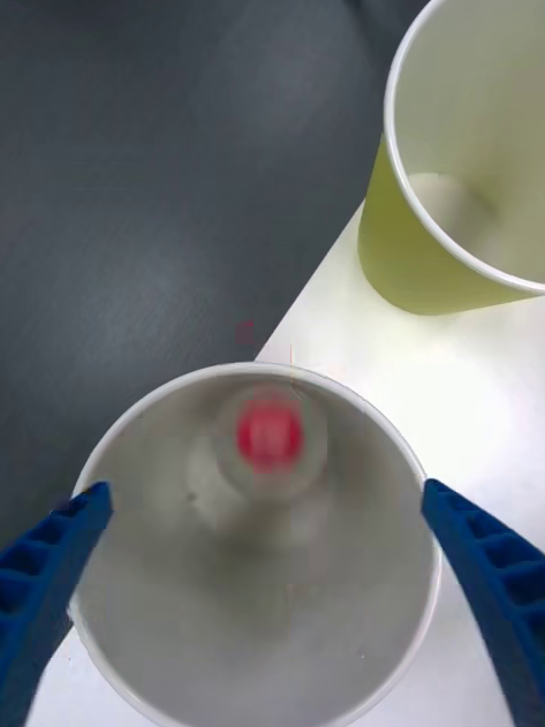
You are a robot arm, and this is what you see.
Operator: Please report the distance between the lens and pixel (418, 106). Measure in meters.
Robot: 0.351 meters
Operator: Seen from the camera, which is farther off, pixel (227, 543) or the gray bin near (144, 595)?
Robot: pixel (227, 543)
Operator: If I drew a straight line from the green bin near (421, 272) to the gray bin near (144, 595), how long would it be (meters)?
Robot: 0.294 meters
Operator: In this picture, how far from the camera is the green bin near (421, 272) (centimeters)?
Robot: 32.6 centimeters
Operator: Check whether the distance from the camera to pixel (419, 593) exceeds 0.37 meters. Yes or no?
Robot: no
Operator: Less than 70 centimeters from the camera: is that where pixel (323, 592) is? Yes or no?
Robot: yes
